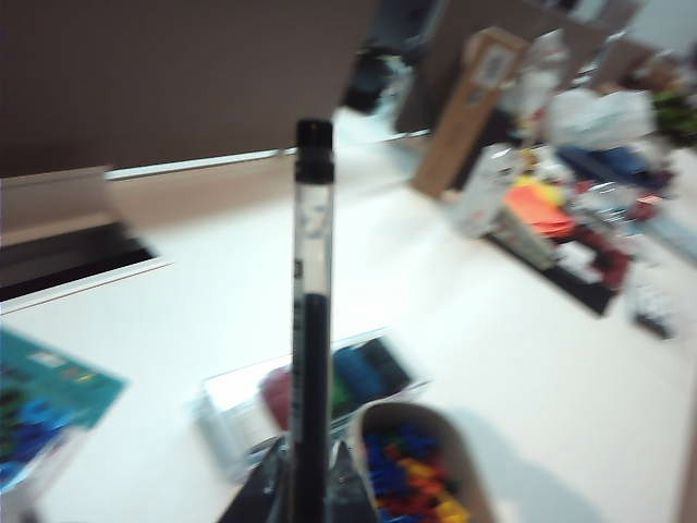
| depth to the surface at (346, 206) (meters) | 0.78 |
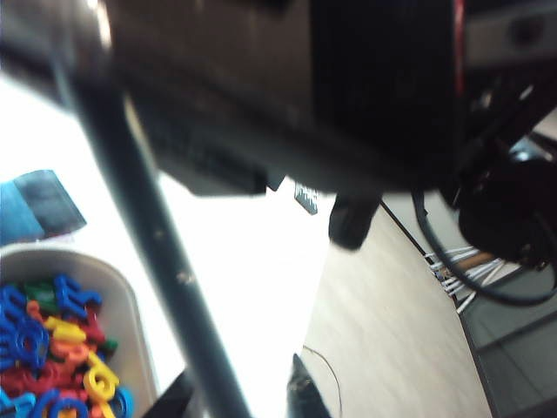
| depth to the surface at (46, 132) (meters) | 0.40 |
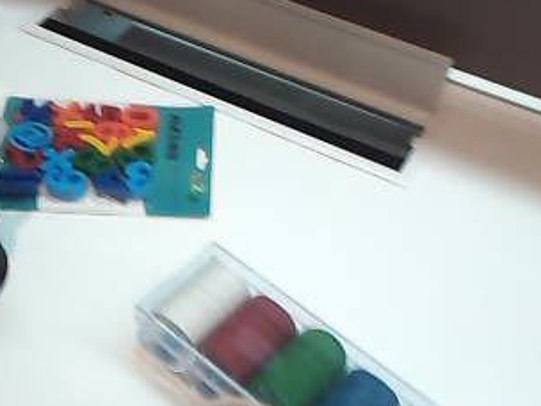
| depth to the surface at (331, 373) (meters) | 0.50 |
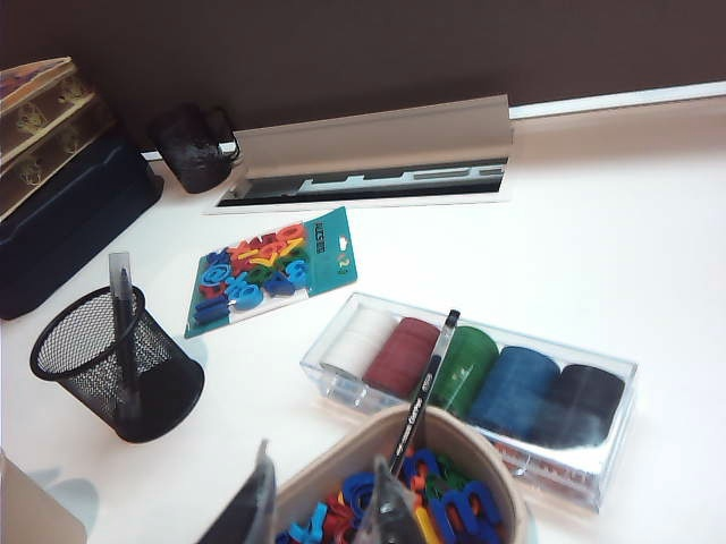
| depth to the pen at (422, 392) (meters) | 0.30 |
